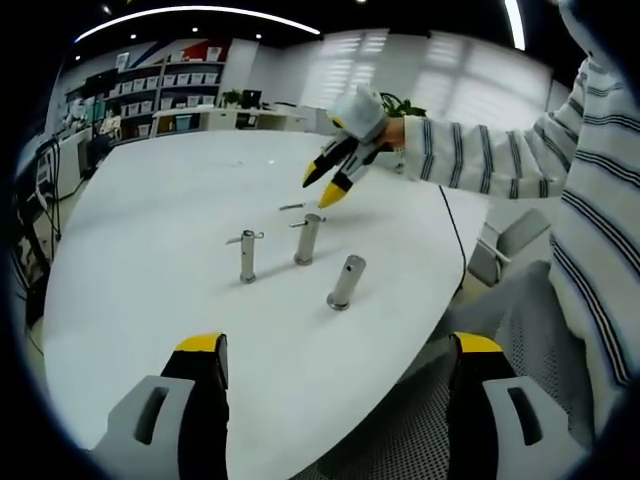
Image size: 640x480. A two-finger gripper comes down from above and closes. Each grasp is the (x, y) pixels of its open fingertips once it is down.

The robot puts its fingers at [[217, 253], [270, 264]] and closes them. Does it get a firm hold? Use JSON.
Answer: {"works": true}

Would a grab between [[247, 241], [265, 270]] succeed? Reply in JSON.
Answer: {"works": true}

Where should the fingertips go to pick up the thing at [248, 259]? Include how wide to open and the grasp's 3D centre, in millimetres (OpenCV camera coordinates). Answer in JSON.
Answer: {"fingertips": [[217, 261], [271, 253]], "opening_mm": 61, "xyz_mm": [-93, 13, 207]}

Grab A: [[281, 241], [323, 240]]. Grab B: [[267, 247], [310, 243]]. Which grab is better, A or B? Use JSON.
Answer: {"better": "A", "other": "finger_hits_object"}

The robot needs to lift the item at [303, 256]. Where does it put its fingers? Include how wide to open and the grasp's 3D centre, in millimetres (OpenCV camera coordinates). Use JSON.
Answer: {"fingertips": [[273, 245], [327, 234]], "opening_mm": 77, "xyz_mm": [-39, -6, 256]}

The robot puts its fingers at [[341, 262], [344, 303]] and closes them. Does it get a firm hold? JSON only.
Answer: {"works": true}

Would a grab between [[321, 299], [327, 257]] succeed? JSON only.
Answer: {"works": false, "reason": "slips"}

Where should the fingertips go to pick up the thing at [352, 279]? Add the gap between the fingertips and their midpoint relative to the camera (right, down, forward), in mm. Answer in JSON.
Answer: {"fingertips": [[331, 277], [362, 288]], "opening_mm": 34, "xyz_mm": [13, 40, 215]}

